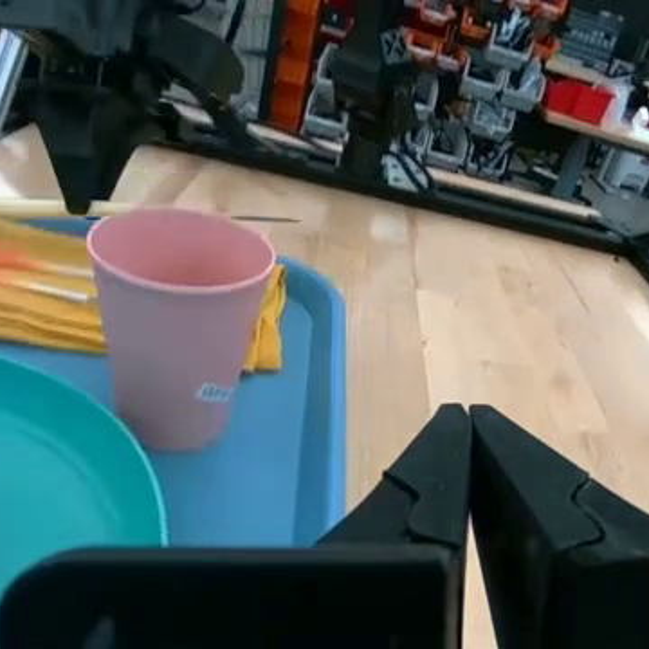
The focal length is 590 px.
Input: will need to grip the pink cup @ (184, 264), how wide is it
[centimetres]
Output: Roughly 6.7 centimetres.
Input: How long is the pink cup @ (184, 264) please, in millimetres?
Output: Roughly 116 millimetres.
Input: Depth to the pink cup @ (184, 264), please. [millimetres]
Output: Roughly 290 millimetres.
